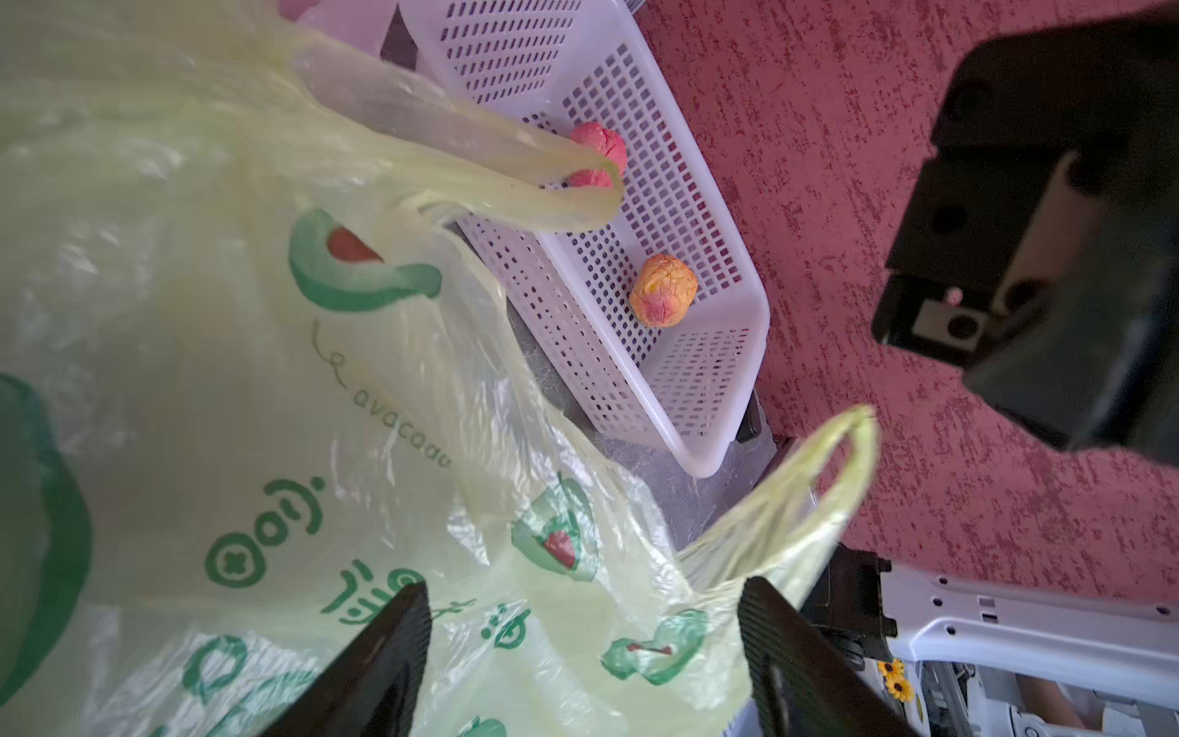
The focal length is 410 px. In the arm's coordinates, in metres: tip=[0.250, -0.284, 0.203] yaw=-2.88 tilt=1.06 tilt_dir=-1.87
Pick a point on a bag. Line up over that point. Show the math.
Bag: at (284, 436)
Where the gripper would land: (473, 583)
Gap right in the picture: about -0.055 m
Gap up in the picture: about 0.038 m
Picture right, in the arm's axes = (cos(yaw), sin(yaw)) = (cos(-2.88), sin(-2.88)) = (-0.966, -0.259)
Picture up, in the arm's axes = (-sin(yaw), cos(yaw)) = (0.259, -0.966)
Move = gap right * picture right + gap up * picture up = -0.055 * (-0.966, -0.259) + 0.038 * (0.259, -0.966) = (0.063, -0.022) m
Target = tip + move = (0.250, -0.284) + (0.063, -0.022) = (0.313, -0.306) m
Length of the move = sqrt(0.063^2 + (-0.022)^2) = 0.067 m
Already lined up (within 0.02 m)? 0.067 >= 0.02, so no
